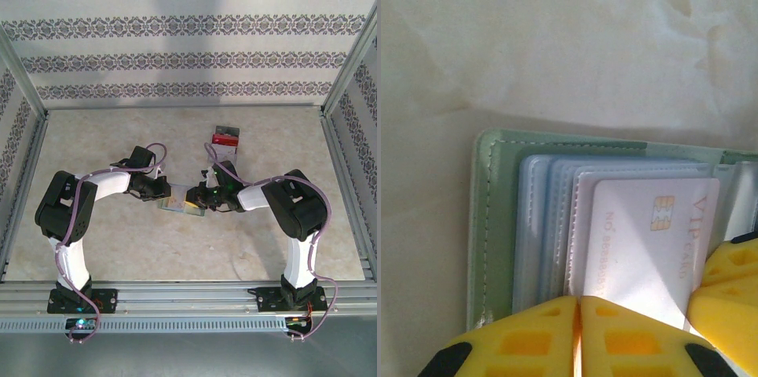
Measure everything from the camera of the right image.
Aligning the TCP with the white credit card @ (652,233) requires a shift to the right.
